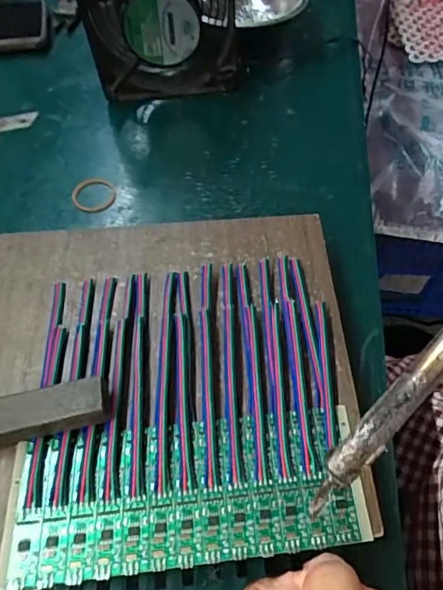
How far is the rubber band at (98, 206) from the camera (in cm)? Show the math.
Edges: (71, 195), (116, 195)
Physical size ≈ 3.5 cm
Size in pixels = 116 − 71 = 45 px
Focal length ≈ 490 px
Distance from the camera = focal length × physical size ÷ size in pixels = 490 × 3.5 ÷ 45 = 38.1 cm
